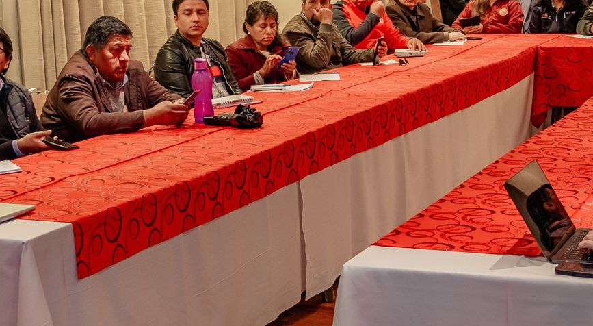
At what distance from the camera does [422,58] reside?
647 centimetres

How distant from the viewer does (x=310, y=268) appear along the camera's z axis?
411 centimetres

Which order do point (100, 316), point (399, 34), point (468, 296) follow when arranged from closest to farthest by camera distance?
point (468, 296) < point (100, 316) < point (399, 34)

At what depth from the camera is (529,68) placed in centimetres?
687

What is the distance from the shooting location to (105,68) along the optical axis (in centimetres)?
425

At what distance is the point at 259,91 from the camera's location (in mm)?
5070

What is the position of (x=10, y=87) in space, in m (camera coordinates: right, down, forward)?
(-1.07, -0.29, 3.93)

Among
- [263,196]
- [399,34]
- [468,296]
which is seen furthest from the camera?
[399,34]

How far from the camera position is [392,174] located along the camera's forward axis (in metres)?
4.82

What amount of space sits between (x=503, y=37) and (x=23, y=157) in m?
4.83

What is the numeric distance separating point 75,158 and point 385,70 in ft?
8.62

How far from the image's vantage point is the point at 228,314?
11.6 ft

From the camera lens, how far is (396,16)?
7.23 meters

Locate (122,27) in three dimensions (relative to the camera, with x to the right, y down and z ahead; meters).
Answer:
(-0.71, -0.55, 4.20)

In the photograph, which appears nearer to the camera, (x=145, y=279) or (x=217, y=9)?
(x=145, y=279)

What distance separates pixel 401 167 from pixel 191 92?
1057mm

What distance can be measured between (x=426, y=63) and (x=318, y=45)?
789mm

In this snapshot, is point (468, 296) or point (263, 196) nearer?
point (468, 296)

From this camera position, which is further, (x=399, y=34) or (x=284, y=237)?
(x=399, y=34)

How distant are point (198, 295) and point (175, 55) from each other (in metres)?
1.69

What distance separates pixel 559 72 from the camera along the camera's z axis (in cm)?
695

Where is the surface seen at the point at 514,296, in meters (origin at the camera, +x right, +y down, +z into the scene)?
(0.45, 0.28, 2.15)

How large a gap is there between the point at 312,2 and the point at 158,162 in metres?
2.63
